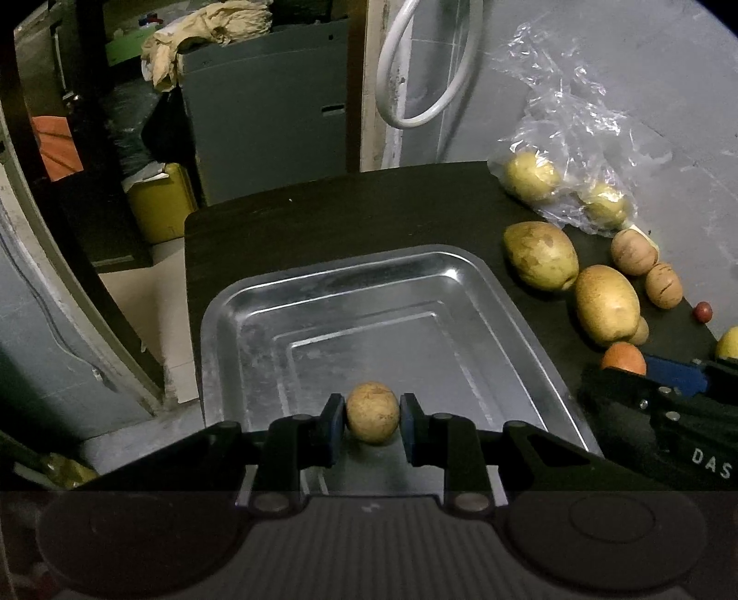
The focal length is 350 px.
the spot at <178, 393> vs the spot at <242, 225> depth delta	68.2 centimetres
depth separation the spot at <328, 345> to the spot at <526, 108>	9.8 centimetres
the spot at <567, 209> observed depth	32.6 centimetres
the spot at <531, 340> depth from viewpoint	21.0 centimetres
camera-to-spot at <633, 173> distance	29.3 centimetres
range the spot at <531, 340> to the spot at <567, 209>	21.3 centimetres
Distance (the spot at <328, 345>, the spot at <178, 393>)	99.4 centimetres
